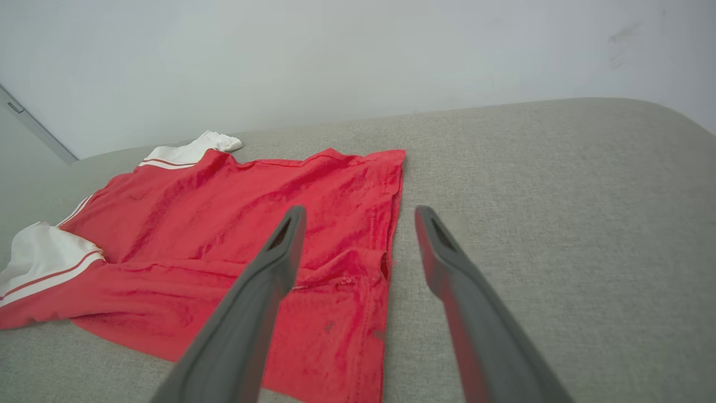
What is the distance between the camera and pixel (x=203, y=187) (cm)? 33.3cm.
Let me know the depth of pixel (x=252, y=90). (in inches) 23.2in.
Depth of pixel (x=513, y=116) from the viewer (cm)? 34.5cm.
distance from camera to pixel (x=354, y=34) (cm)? 49.1cm.
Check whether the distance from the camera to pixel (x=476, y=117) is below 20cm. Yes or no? No.
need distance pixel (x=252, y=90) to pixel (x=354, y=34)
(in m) 0.252m.
